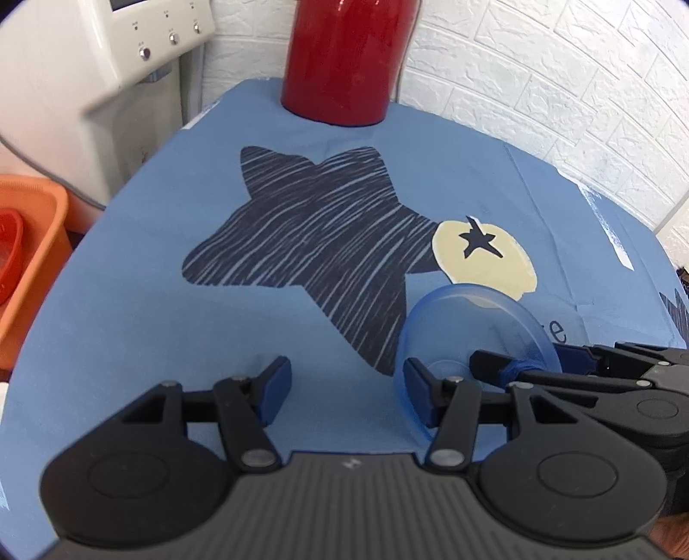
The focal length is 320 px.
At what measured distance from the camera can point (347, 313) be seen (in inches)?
7.70

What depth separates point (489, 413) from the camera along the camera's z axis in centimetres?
9.0

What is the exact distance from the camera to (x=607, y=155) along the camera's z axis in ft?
1.329

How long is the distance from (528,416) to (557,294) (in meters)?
0.233

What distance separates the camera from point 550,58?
1.019 ft

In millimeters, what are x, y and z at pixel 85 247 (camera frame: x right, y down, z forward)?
(-200, -29, 173)

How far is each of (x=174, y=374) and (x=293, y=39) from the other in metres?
0.350

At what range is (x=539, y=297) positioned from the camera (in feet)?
0.811

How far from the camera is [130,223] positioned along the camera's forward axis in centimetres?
19.4

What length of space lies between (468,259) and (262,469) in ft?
0.760

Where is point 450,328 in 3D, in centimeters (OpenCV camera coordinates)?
(5.9, 2.6, 19.2)

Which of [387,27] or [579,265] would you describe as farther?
[579,265]

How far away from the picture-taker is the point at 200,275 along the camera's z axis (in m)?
0.186

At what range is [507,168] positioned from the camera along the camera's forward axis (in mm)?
377

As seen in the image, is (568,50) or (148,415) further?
(568,50)

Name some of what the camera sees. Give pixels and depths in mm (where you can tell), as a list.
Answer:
- translucent blue bowl [473,328]: 196 mm
- orange basin [26,258]
- tall red canister [344,65]: 285 mm

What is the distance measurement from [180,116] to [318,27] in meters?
0.309

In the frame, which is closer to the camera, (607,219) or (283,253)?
(283,253)
